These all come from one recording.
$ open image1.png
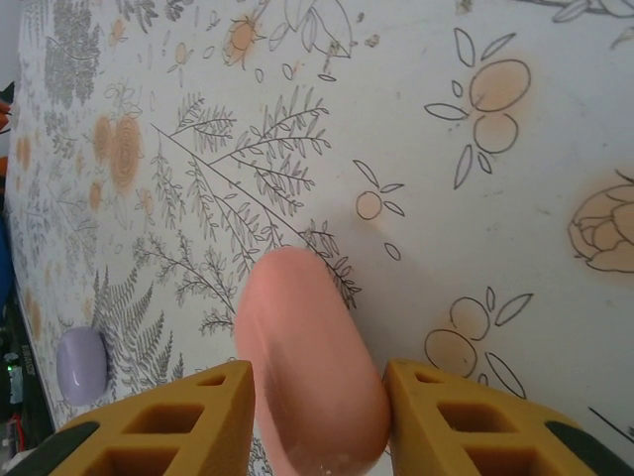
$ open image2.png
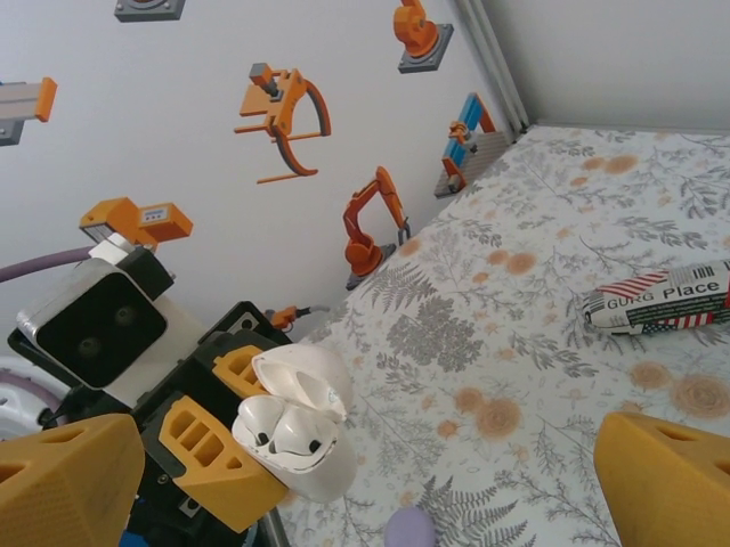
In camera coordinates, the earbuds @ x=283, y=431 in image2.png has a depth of 14.9 cm.
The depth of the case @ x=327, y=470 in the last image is 15.3 cm.
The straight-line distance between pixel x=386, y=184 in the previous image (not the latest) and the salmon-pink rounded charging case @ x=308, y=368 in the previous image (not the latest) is 5.1 cm.
